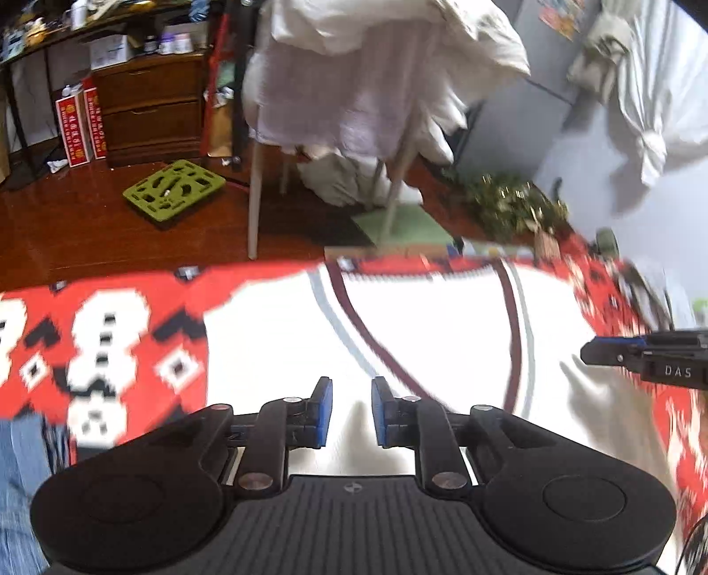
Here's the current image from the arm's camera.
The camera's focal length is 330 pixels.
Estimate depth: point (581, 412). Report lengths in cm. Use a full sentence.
Point (581, 412) sits 22.3 cm from the camera.
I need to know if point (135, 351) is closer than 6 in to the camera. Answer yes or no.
no
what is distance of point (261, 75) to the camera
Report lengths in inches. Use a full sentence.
The distance between the lens and point (261, 75) is 19.9 in.
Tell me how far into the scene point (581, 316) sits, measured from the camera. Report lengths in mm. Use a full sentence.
Seen from the camera, point (581, 316) lies at a depth of 298 mm.
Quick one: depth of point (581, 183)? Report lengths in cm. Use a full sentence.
Looking through the camera, point (581, 183) is about 124.3 cm away.
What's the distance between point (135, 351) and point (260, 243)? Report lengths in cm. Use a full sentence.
The straight-line distance between point (135, 351) and point (260, 243) is 81.7 cm.
